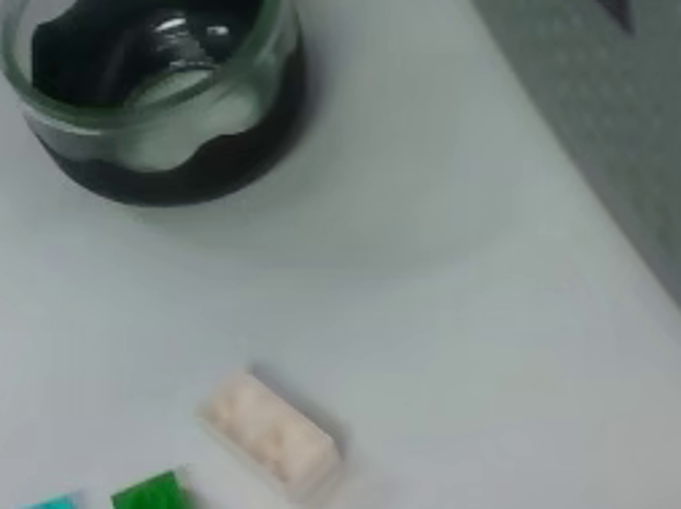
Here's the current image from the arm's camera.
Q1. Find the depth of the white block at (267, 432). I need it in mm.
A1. About 373 mm from the camera.

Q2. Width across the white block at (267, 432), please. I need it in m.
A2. Roughly 0.016 m.

